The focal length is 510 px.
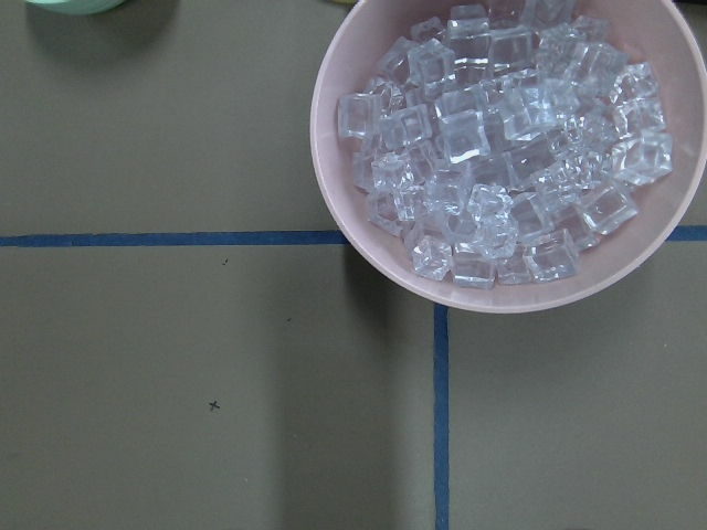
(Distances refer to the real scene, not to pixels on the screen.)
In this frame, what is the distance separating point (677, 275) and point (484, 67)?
18.8 cm

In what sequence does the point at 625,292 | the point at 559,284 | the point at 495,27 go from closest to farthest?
1. the point at 559,284
2. the point at 495,27
3. the point at 625,292

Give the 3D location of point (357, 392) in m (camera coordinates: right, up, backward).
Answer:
(0.002, -0.092, -0.364)

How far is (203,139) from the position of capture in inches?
15.43

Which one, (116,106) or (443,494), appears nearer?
(443,494)

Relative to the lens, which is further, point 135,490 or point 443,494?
point 135,490

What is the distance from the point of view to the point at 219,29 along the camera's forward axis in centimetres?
39.5

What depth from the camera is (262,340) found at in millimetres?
377

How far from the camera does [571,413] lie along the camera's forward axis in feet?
1.12

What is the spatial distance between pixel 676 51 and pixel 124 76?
38.0 centimetres

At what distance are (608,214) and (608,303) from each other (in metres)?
0.08

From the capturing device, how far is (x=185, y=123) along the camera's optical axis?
1.296ft

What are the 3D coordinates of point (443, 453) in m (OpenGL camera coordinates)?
(0.061, -0.131, -0.353)

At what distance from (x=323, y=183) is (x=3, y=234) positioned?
302 millimetres

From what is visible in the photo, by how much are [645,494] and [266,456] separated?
0.846 ft

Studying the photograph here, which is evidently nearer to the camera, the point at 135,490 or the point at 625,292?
the point at 625,292

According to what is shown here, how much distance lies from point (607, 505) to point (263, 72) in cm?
38.9

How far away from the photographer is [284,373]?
37.3 centimetres

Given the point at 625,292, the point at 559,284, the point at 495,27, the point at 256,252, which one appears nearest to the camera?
the point at 559,284

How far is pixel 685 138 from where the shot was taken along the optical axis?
10.46 inches

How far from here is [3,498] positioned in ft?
1.32

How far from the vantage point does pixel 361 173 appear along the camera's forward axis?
0.31 meters

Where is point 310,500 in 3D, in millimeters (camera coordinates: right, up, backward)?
(-31, -170, -366)
